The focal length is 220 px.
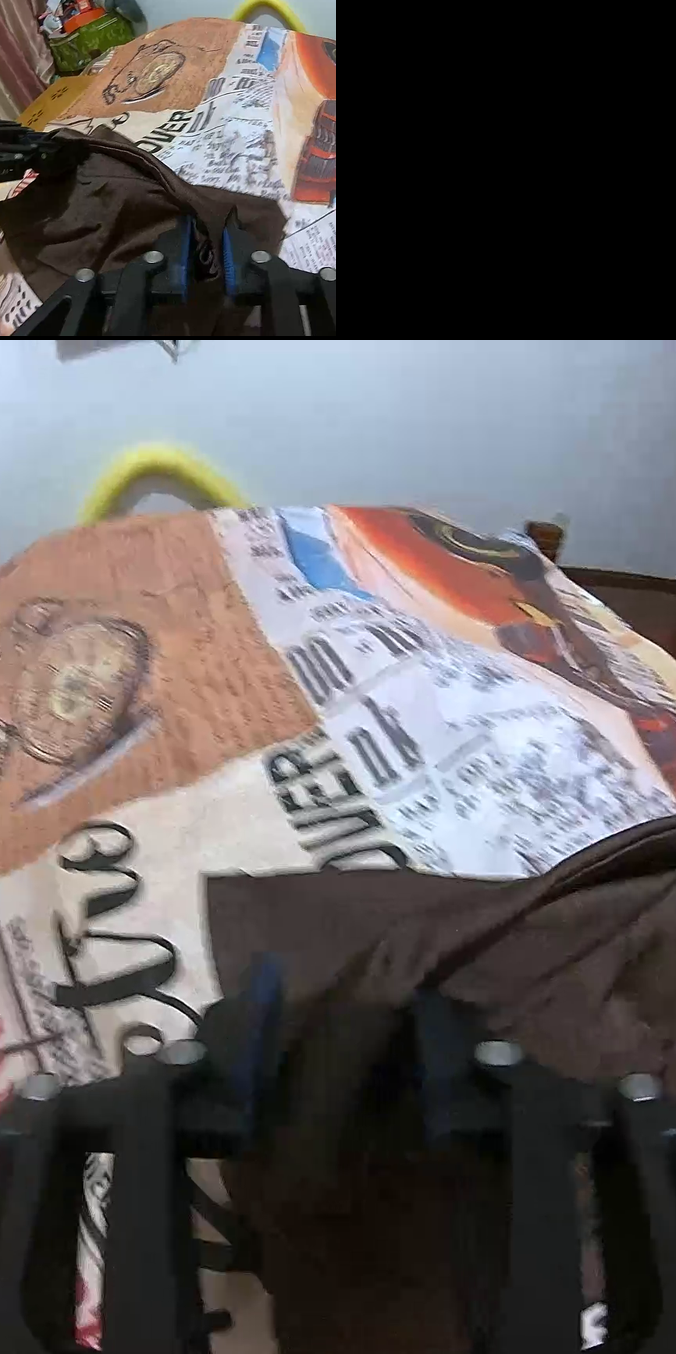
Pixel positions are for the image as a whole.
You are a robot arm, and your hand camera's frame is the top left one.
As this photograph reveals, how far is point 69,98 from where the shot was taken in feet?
2.252

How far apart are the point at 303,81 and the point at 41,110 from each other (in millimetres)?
822

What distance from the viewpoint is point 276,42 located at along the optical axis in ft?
1.314

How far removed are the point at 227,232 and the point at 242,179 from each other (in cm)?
10.5

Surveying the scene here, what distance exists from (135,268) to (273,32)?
55.8 cm

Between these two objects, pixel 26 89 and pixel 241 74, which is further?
pixel 26 89

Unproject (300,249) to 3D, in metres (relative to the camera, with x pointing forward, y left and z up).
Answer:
(0.133, -0.094, -0.061)

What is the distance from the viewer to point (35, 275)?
0.183m

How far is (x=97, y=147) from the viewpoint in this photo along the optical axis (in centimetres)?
19.9

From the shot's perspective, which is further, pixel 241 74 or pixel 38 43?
pixel 38 43

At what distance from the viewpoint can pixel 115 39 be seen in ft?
4.518

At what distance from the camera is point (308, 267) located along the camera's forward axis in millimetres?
122

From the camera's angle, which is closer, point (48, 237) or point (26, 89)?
point (48, 237)

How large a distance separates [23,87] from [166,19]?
3.811ft

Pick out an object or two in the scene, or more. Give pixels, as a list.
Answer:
- yellow hoop (265, 0)

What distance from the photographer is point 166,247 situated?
8.7 centimetres

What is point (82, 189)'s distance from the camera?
198mm

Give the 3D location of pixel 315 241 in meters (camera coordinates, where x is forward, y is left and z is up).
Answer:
(0.130, -0.105, -0.056)
